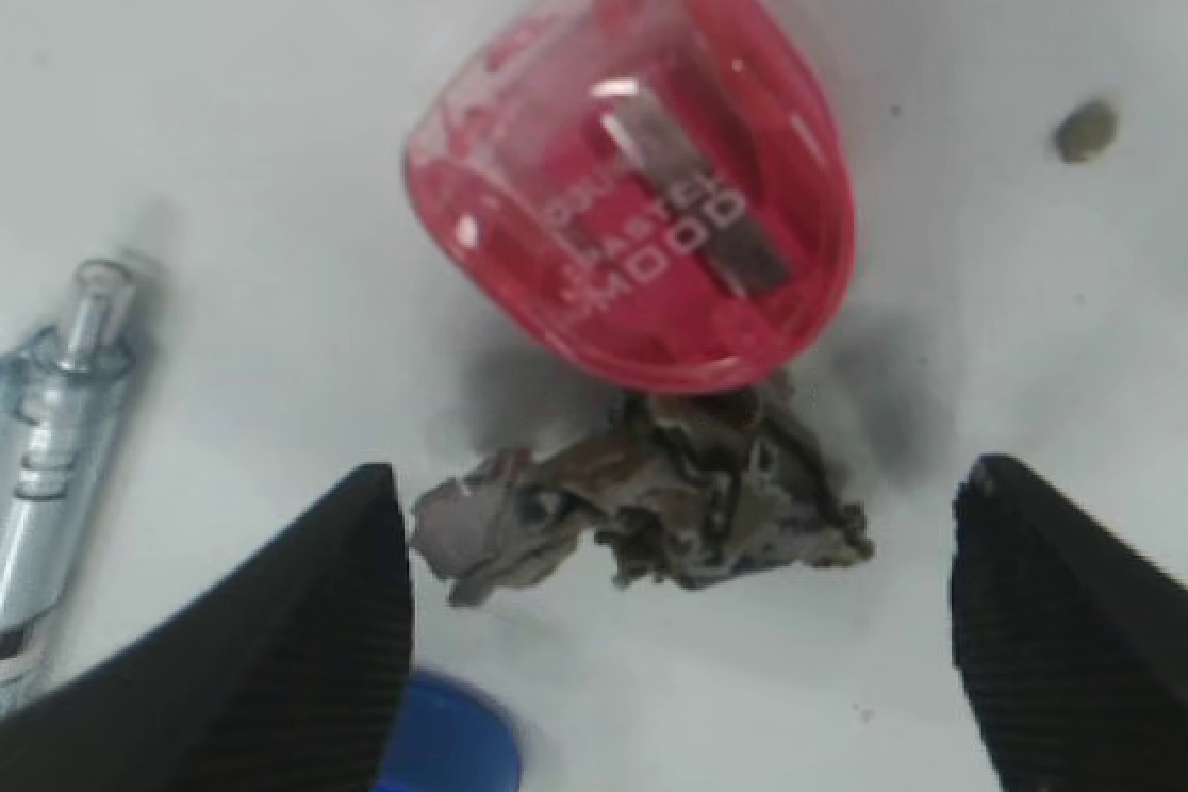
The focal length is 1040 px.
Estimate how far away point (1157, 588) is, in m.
0.088
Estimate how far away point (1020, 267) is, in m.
0.117
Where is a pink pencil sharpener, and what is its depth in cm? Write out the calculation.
Position in the image: (627, 167)
Edge pixels: (514, 23), (797, 352)
Size in pixels = sqrt((797 - 514)**2 + (352 - 23)**2) = 434 px
Physical size ~ 4.1 cm
Depth = focal length * physical size / size in pixels = 1040 * 4.1 / 434 = 9.8 cm
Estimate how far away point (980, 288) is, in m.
0.118
